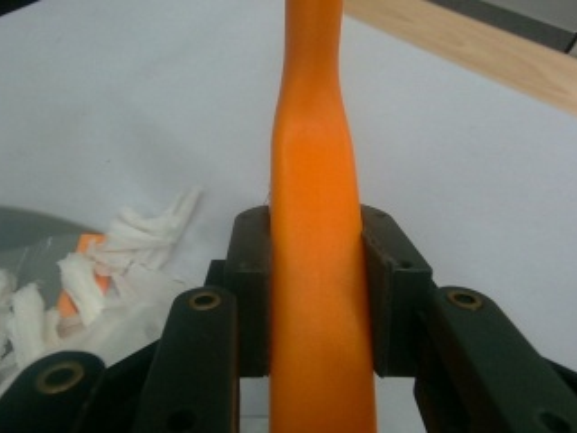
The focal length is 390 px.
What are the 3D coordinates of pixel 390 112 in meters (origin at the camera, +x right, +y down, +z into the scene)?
(0.063, -0.064, 0.245)

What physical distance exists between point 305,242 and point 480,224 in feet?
0.468

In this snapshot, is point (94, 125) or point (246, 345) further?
point (94, 125)

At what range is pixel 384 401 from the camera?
0.142 m

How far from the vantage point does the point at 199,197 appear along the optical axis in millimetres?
206

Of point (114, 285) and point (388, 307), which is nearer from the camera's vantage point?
point (388, 307)

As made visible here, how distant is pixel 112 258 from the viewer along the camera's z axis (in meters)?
0.185

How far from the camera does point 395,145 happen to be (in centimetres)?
22.9

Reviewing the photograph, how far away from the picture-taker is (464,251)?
0.622ft

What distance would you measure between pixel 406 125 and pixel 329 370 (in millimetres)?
193

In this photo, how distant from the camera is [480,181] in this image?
215 mm

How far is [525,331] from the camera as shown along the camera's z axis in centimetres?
16.8

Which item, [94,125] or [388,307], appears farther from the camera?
[94,125]

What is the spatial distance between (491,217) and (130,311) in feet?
0.589

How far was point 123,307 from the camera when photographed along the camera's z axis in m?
0.171

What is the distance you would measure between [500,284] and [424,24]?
25.4 centimetres

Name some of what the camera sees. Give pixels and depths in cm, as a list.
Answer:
- orange brush handle (314, 224): 9.1 cm

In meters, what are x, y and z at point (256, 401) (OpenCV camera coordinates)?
(-0.012, 0.068, 0.143)
